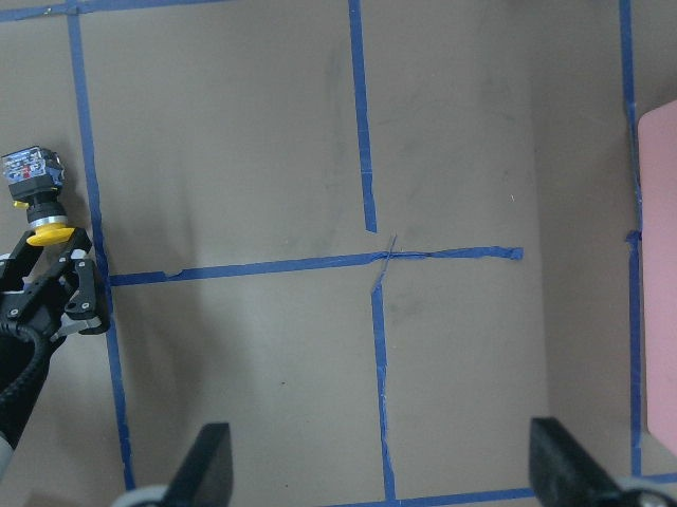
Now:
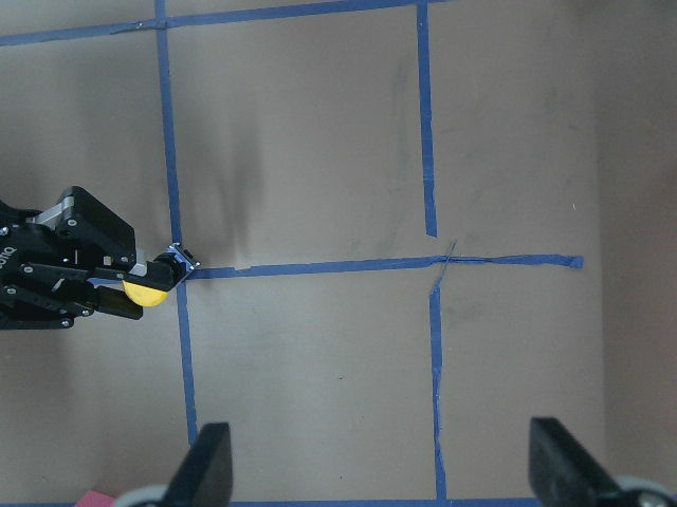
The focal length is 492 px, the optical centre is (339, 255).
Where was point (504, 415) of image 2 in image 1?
[450, 411]
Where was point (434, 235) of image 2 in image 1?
[374, 230]
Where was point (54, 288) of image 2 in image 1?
moved
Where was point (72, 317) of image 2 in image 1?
moved
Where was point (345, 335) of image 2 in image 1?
[285, 338]
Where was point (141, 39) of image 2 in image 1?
[50, 26]
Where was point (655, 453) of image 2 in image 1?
[597, 440]
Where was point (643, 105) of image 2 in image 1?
[577, 94]
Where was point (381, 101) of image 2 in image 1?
[314, 92]
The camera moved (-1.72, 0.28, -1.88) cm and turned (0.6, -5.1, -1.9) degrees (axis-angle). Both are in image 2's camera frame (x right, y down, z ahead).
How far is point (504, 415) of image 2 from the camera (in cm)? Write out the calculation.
In image 1: (450, 411)
Lens distortion: small
Corrected for the turn = (450, 411) rotated by (-0.6, 5.1, 1.9) degrees = (492, 425)
Disparity in x = 492 - 504 = -12 px
Pixels from centre = 492 - 339 = 153 px
Depth = (focal length * move right - pixels from centre * move ahead) / disparity = (492 * (-1.72) - 153 * (-1.88)) / (-12) = (-846.24 - (-287.64)) / (-12) = -558.6 / (-12) = 46.6 cm
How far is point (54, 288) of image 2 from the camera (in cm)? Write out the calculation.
In image 1: it moved, so can't triangulate
Depth by eye: about 35.1 cm
